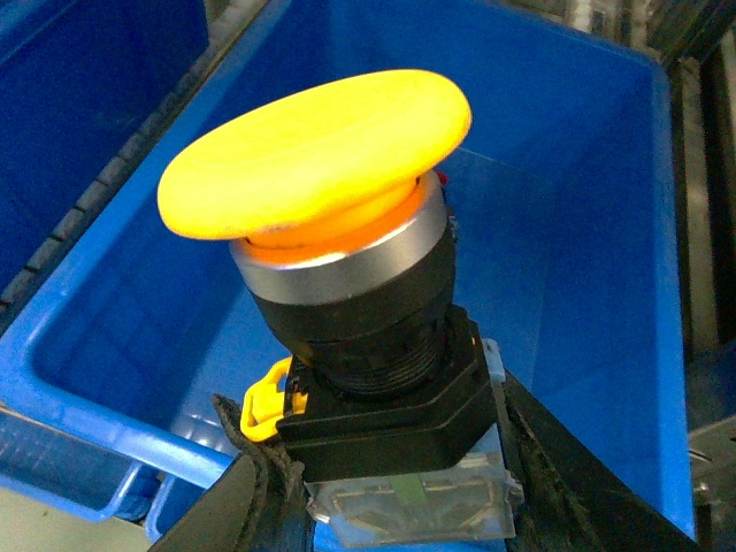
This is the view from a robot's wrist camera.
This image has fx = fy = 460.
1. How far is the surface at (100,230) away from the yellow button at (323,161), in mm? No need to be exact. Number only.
239
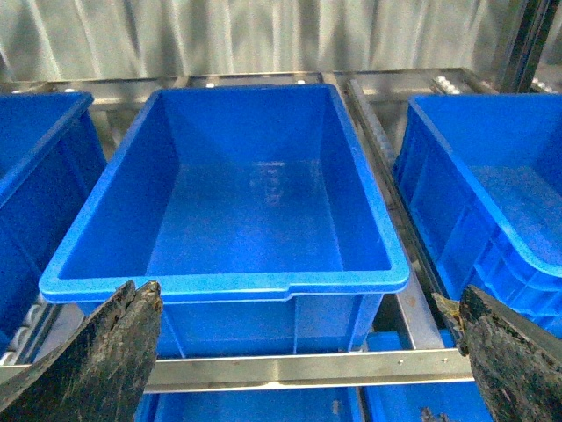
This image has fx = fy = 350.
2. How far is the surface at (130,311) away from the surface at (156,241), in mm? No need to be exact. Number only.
534
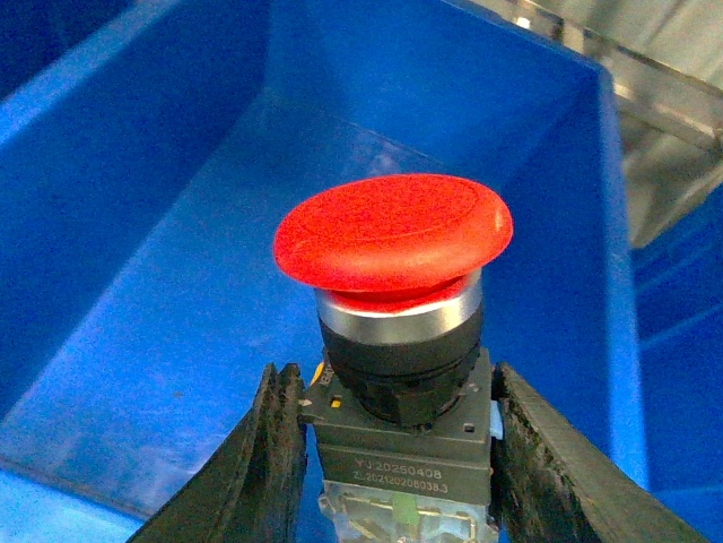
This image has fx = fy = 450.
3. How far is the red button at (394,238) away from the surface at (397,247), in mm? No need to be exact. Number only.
2
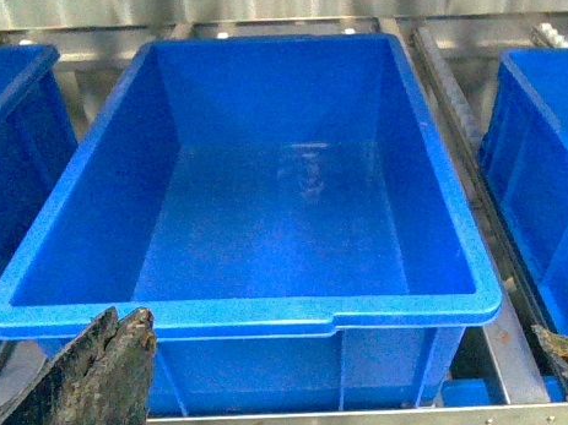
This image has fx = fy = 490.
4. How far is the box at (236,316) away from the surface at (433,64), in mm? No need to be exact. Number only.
771
